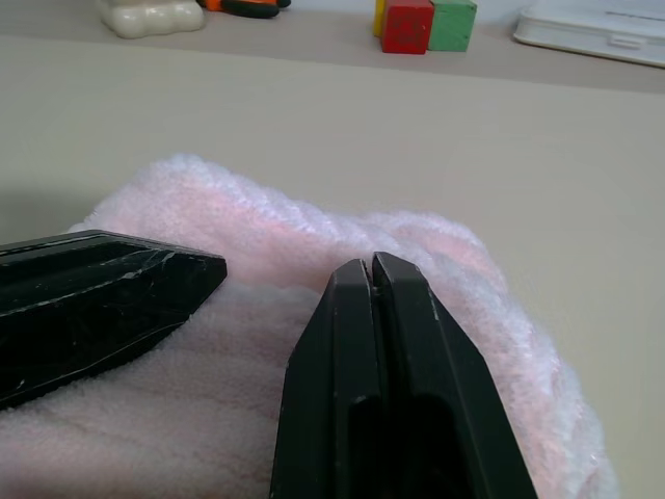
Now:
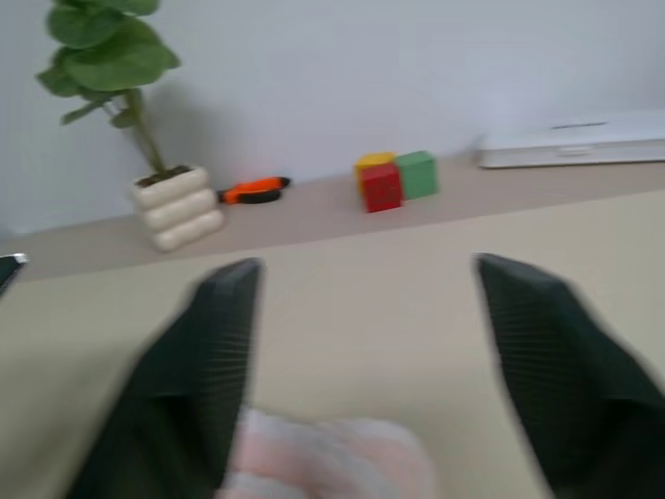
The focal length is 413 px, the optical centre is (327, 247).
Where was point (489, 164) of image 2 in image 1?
[527, 38]
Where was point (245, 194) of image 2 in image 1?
[232, 2]
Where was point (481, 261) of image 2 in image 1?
on the gripper
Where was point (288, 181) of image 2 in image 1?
[289, 2]
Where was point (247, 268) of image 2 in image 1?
on the gripper
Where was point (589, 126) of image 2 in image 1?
[648, 19]
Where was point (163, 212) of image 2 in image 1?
out of view
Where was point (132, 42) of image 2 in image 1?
out of view
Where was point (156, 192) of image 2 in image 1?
out of view
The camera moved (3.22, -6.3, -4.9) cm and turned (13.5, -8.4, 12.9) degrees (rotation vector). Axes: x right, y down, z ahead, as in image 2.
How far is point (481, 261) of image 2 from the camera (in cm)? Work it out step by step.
Match in image 1: it moves with the camera, so can't triangulate
Estimated depth ≈ 10.3 cm
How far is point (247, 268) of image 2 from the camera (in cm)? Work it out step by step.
Match in image 1: it moves with the camera, so can't triangulate
Estimated depth ≈ 9.5 cm
